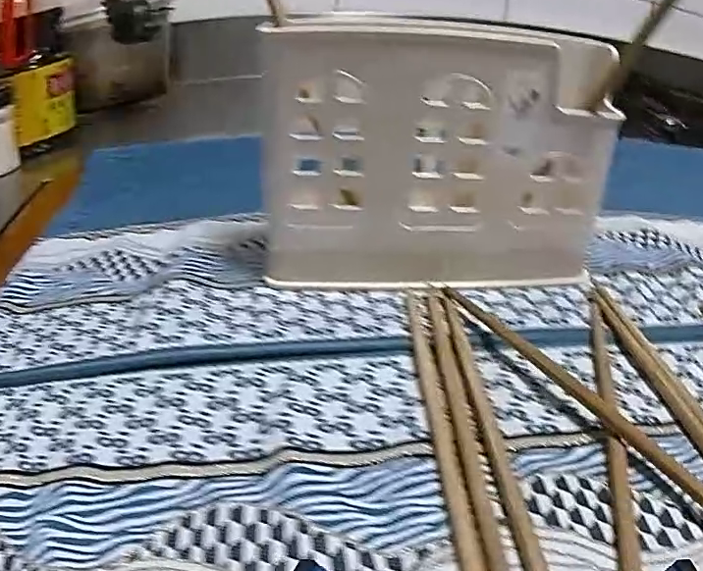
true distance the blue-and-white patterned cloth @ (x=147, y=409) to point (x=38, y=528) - 7.5 centimetres
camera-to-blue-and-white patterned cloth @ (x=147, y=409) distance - 25.8 centimetres
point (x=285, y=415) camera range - 25.0 centimetres
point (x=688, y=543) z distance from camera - 18.4 centimetres
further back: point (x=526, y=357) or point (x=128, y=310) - point (x=128, y=310)
